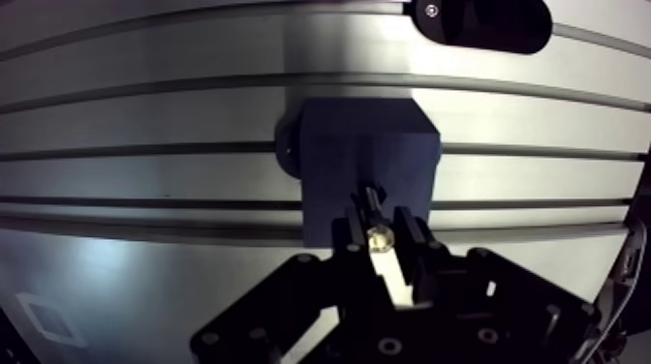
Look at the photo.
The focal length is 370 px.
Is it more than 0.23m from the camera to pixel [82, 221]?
Yes
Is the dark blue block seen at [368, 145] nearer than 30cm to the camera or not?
Yes
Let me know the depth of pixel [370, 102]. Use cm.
23.9cm
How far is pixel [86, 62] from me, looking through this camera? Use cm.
24.0cm
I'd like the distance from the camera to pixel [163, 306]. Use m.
0.345m
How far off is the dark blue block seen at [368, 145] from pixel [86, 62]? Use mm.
223mm
